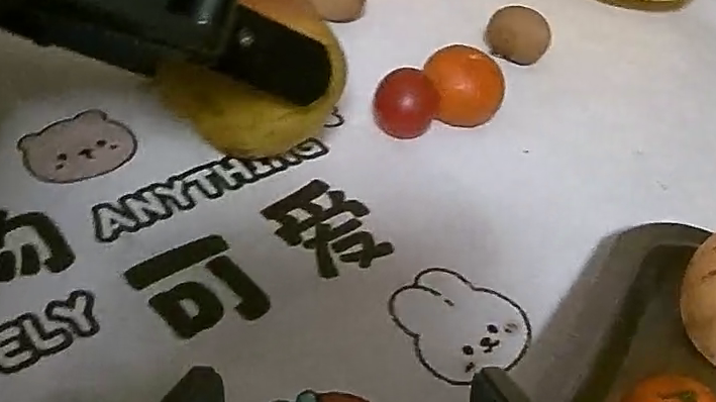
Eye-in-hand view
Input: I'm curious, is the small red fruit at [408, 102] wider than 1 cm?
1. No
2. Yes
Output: 2
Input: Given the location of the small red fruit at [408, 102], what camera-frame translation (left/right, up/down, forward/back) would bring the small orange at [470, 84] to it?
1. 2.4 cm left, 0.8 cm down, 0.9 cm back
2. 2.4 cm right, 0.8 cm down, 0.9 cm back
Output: 1
